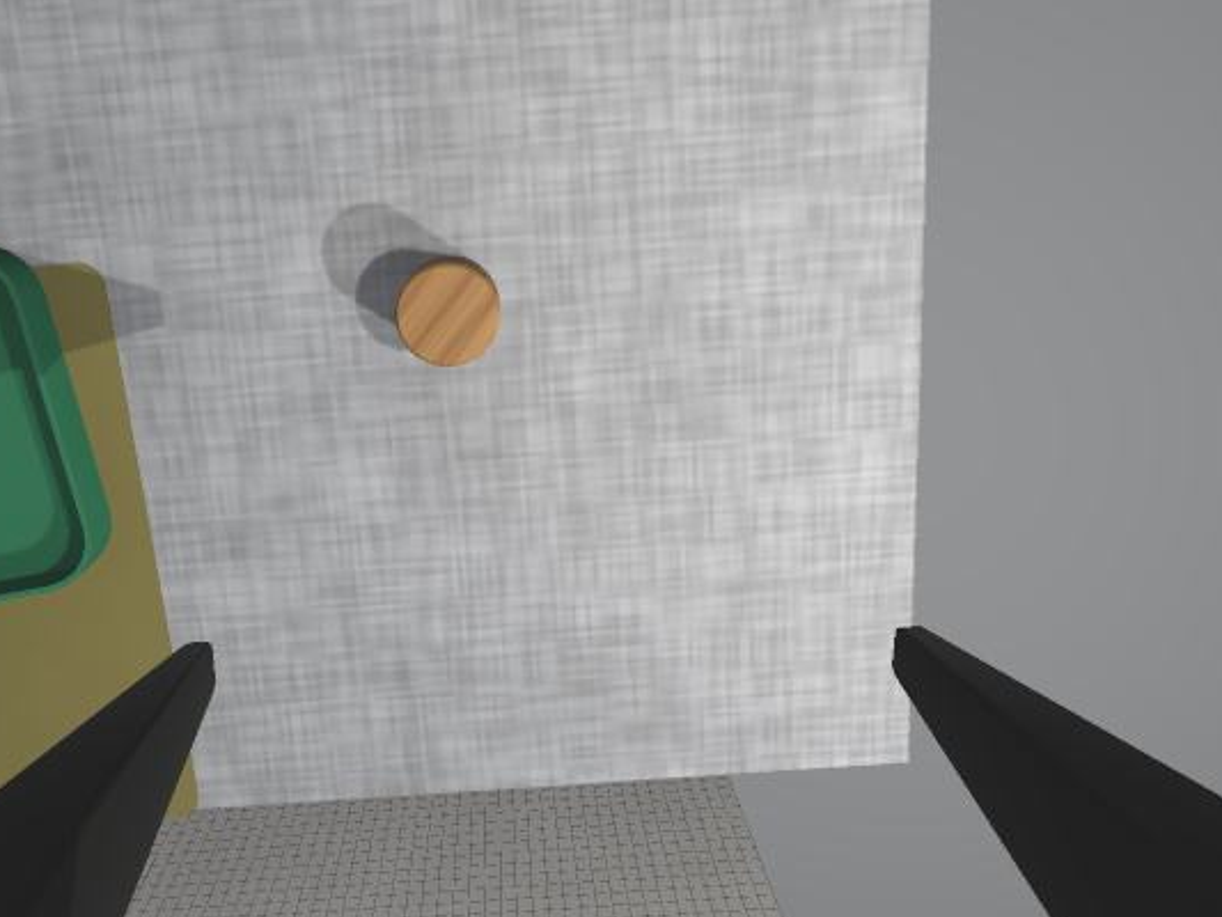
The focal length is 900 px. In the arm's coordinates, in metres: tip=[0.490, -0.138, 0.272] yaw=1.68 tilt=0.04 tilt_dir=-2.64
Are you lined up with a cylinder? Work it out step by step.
Cylinder: at (448, 310)
Going straight down, the gripper lands at: (515, 332)
Offset right in the image ≈ -0.027 m
Offset up in the image ≈ 0.015 m
Image right, in the arm's axes = (cos(yaw), sin(yaw)) = (cos(1.68), sin(1.68)) = (-0.109, 0.994)
Image up, in the arm's axes = (-sin(yaw), cos(yaw)) = (-0.994, -0.109)
Move = offset right × image right + offset up × image up = -0.027 × (-0.109, 0.994) + 0.015 × (-0.994, -0.109) = (-0.012, -0.028) m
New position = tip + move = (0.490, -0.138) + (-0.012, -0.028) = (0.478, -0.166) m
Distance to move = √((-0.012)² + (-0.028)²) = 0.030 m
Lined up (within 0.02 m)? 0.030 ≥ 0.02, so no
